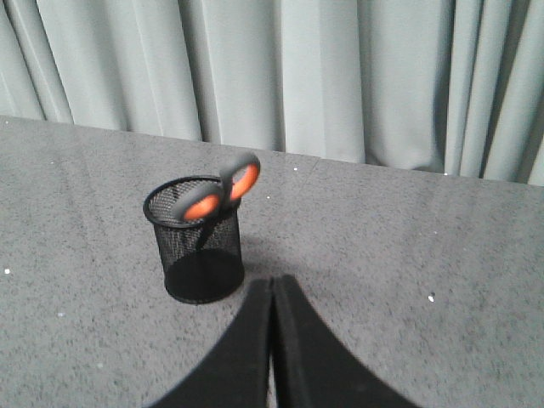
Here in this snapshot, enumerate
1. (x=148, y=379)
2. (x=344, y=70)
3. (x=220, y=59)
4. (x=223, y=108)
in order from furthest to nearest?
(x=223, y=108) → (x=220, y=59) → (x=344, y=70) → (x=148, y=379)

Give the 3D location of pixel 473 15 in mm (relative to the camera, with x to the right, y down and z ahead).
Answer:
(236, -214, 502)

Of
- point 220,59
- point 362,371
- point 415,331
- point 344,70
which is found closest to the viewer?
point 362,371

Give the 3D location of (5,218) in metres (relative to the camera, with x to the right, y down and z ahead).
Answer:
(-0.344, 0.030, 0.536)

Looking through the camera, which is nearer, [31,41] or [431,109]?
[431,109]

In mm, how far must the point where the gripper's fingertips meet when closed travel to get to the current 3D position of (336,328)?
275

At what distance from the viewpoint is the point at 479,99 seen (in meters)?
0.55

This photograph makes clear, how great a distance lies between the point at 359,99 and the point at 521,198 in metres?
0.25

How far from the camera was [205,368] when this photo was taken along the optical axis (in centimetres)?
7.1

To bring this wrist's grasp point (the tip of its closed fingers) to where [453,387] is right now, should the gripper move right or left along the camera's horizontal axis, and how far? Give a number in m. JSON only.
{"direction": "right", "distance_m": 0.136}

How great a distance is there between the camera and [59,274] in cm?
44.4

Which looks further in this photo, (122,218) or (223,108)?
(223,108)

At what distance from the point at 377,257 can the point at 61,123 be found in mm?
657

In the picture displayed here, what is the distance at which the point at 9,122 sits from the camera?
813 millimetres

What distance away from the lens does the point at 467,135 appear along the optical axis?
58.0cm

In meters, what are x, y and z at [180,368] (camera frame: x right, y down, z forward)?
(-0.077, 0.142, 0.343)

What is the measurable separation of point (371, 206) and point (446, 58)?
0.22 metres

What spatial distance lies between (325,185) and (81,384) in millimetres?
370

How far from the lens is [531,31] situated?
1.638 ft

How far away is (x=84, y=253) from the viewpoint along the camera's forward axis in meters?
0.47

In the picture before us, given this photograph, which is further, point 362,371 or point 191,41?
point 191,41

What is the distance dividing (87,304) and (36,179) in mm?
304

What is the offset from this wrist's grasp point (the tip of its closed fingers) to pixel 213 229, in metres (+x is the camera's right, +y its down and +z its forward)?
(-0.054, -0.002, 0.243)

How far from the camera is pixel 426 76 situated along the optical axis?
56.8 centimetres

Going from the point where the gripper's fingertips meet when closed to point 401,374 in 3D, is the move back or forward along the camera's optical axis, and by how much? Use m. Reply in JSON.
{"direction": "forward", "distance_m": 0.215}

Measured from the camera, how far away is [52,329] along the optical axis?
1.251 ft

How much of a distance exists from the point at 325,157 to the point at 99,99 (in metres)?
0.42
